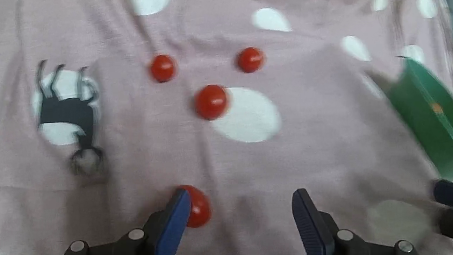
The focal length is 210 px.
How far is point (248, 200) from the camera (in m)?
0.152
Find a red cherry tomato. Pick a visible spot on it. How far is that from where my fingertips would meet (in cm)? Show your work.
Where the fingertips would meet: pixel (243, 194), depth ~ 13.1 cm
Red cherry tomato: pixel (200, 213), depth ~ 12.4 cm
Forward = object depth - fingertip depth = 12.4 - 13.1 = -0.7 cm
Right of the fingertips ~ -2.6 cm
Down from the fingertips ~ 1.1 cm
Distance = sqrt(forward**2 + right**2 + down**2) = sqrt((-0.7)**2 + (-2.6)**2 + 1.1**2) = 2.9 cm
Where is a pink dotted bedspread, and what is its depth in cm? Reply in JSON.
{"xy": [72, 154], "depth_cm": 12.2}
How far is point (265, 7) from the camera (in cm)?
28.7
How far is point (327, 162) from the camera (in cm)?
18.8
